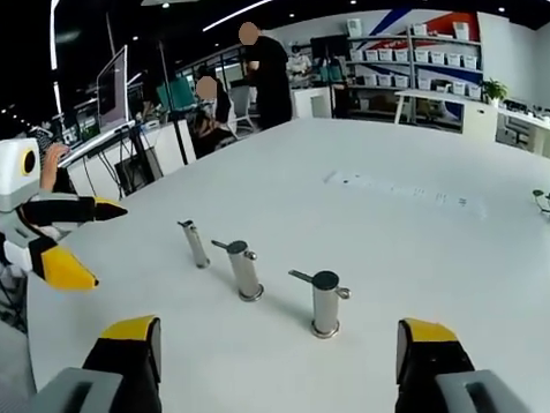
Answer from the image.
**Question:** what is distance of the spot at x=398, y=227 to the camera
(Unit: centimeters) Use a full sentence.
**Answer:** The spot at x=398, y=227 appears at a camera distance of 30.4 cm.

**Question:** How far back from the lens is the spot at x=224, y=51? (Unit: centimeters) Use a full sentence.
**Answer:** From the viewpoint of this photo, the spot at x=224, y=51 is 467.6 cm away.

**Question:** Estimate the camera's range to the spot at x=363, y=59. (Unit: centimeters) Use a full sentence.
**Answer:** From where the picture was taken, the spot at x=363, y=59 is about 448.1 cm away.

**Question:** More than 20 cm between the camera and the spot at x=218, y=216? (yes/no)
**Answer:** yes

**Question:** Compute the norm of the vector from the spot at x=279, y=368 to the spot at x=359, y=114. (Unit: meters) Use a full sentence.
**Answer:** Between the spot at x=279, y=368 and the spot at x=359, y=114, the distance is 5.648 m.

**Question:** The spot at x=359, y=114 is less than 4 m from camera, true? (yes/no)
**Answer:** no

